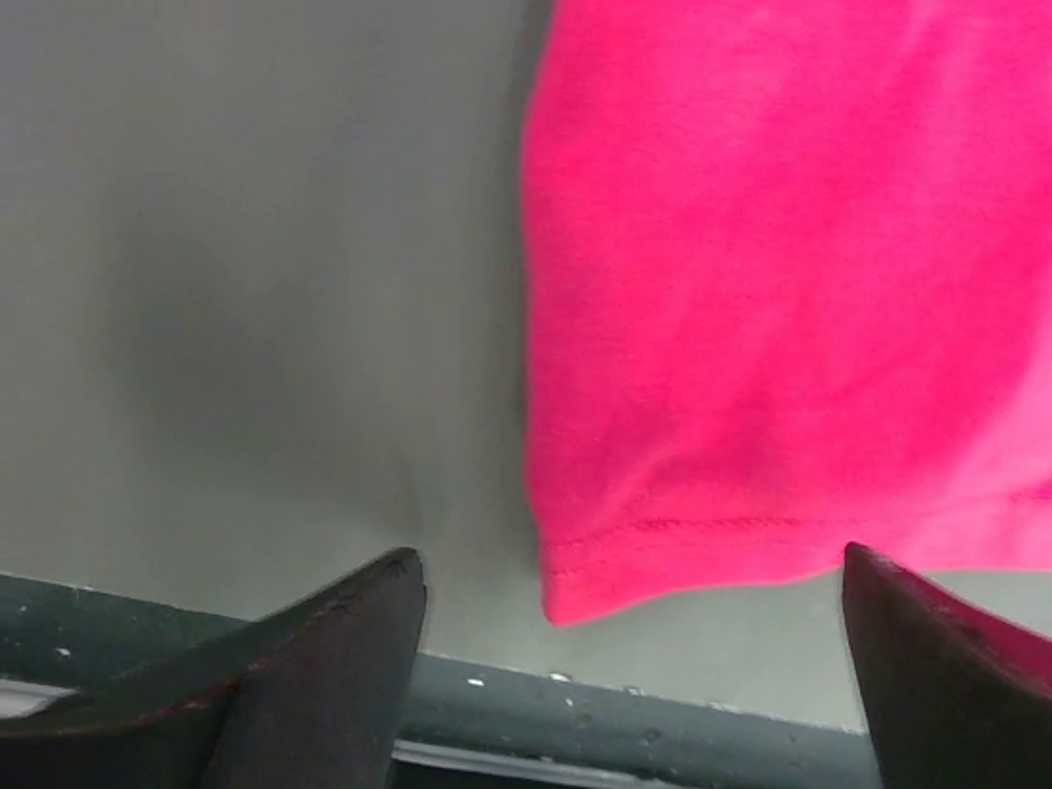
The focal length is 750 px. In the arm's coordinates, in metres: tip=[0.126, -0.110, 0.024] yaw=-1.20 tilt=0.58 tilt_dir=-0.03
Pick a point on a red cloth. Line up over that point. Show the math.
Red cloth: at (876, 263)
Going straight down, the gripper lands at: (619, 541)
Offset right in the image ≈ 0.055 m
Offset up in the image ≈ 0.055 m
Image right, in the arm's axes = (cos(yaw), sin(yaw)) = (cos(-1.20), sin(-1.20)) = (0.362, -0.932)
Image up, in the arm's axes = (-sin(yaw), cos(yaw)) = (0.932, 0.362)
Move = offset right · image right + offset up · image up = 0.055 · (0.362, -0.932) + 0.055 · (0.932, 0.362) = (0.071, -0.031) m
Goal = tip + move = (0.126, -0.110) + (0.071, -0.031) = (0.197, -0.141) m
Length of the move = √(0.071² + (-0.031)²) = 0.077 m
Lined up to begin with (within 0.02 m)? 0.077 ≥ 0.02, so no
